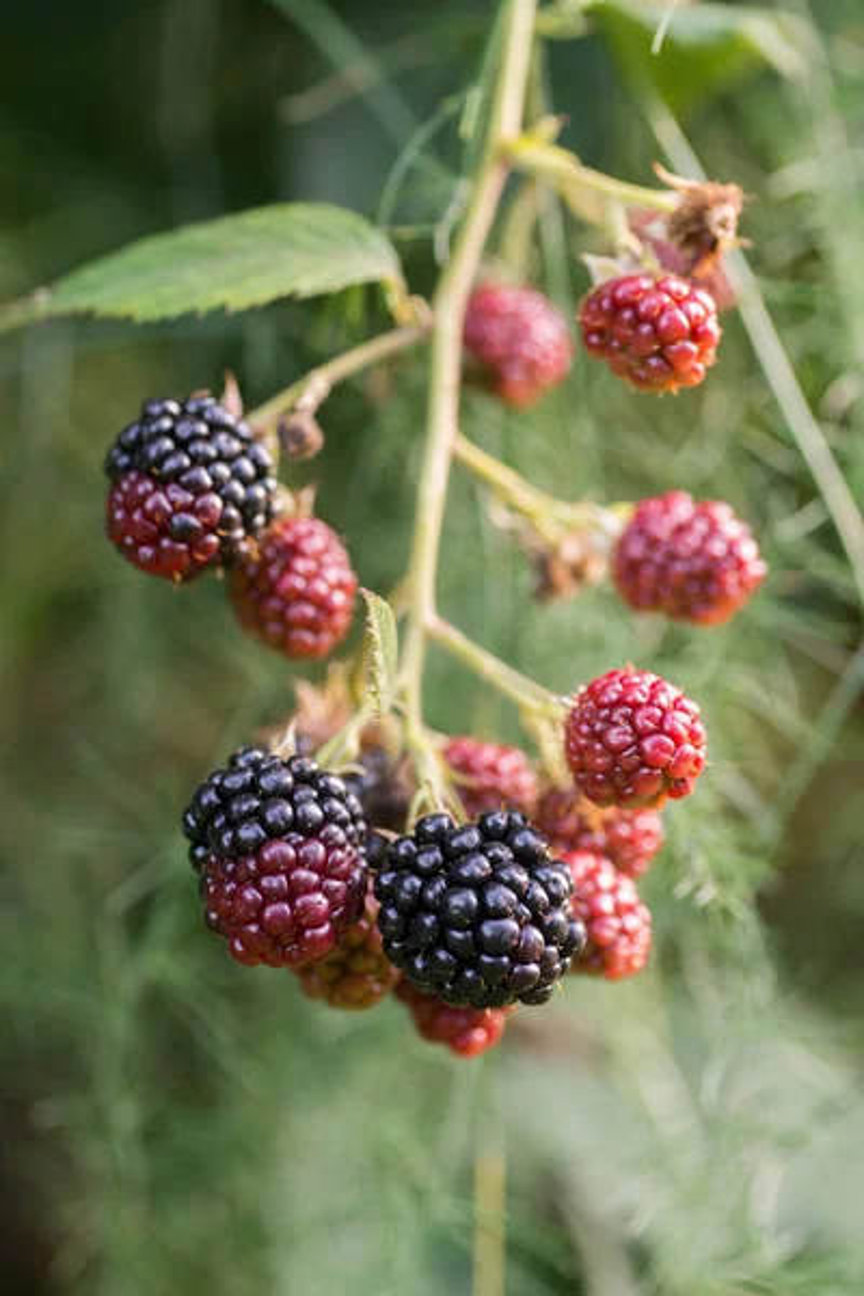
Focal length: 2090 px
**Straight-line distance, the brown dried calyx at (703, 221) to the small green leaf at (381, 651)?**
roughly 5.9 centimetres

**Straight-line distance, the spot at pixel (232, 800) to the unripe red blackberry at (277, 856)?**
roughly 0.8 centimetres

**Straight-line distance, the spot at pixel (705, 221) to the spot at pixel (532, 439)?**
roughly 8.2 centimetres

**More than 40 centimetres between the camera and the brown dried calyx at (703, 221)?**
nope

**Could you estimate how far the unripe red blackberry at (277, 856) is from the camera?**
roughly 18.9 centimetres

